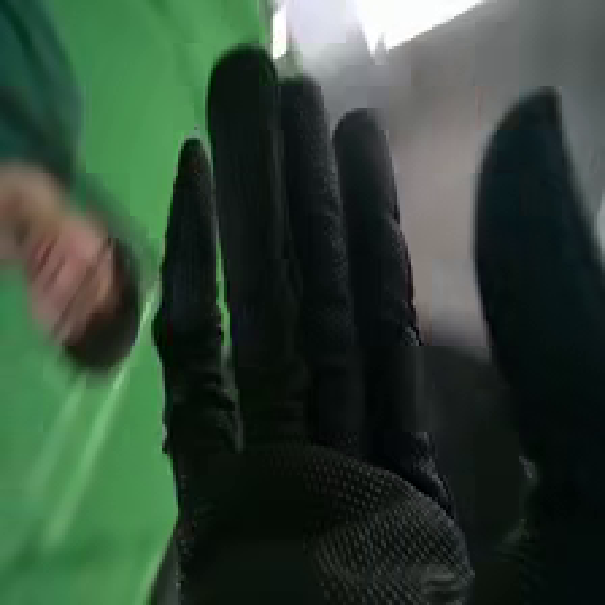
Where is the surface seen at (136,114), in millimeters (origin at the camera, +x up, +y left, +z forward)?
(353, 571, 1025)

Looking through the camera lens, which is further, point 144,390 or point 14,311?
point 144,390

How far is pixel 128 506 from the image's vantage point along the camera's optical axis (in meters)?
1.064

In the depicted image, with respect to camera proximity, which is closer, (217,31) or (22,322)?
(22,322)

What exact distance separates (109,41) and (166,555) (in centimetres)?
103.2

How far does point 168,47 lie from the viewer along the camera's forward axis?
107.9 centimetres

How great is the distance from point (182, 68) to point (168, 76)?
5.5cm

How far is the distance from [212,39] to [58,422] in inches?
36.06

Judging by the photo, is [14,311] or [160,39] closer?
[14,311]

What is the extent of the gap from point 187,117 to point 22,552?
3.038ft

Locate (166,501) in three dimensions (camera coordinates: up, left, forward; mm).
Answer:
(-427, 526, 1148)

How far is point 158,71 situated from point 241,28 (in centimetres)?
38.3

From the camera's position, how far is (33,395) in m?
0.884

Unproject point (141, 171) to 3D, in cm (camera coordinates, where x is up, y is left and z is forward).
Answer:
(25.1, 56.5, 104.9)

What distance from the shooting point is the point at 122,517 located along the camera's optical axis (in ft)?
3.465

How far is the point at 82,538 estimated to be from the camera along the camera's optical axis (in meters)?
0.989

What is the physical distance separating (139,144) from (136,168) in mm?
48

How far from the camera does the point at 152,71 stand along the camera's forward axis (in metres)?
1.049

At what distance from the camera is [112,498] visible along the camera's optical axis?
103.0 cm

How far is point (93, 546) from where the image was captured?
1.011m

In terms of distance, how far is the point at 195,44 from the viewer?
3.756 ft
